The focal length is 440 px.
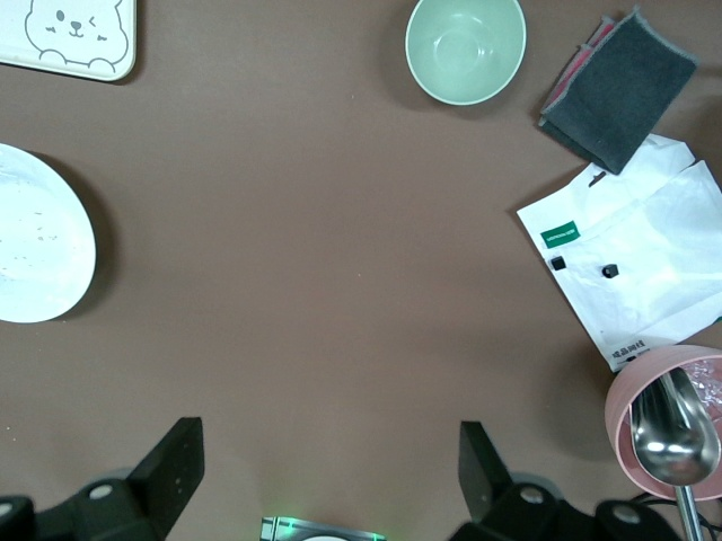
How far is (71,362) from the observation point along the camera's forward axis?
612mm

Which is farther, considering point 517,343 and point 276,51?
point 517,343

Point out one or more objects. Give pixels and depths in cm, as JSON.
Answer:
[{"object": "pink bowl", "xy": [640, 384], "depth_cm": 50.0}, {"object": "metal spoon", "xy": [675, 434], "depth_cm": 53.5}]

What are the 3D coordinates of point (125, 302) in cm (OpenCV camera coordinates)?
(-32.1, 4.1, 58.5)

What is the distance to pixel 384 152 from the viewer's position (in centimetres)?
51.9

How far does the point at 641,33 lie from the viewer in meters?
0.47

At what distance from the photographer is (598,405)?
23.80 inches

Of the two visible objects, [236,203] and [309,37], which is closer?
[309,37]

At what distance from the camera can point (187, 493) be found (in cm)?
13.8

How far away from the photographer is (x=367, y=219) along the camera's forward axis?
21.35 inches

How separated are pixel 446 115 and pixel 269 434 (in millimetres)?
497

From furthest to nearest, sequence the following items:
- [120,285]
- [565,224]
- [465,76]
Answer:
[120,285], [565,224], [465,76]

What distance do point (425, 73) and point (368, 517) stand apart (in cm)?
63.2

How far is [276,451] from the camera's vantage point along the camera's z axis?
643 millimetres

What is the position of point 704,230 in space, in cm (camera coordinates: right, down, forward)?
(41.6, -5.1, 52.9)

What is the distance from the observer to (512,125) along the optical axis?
507 millimetres

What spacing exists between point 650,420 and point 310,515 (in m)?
0.50

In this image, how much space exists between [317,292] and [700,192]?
48.1 centimetres
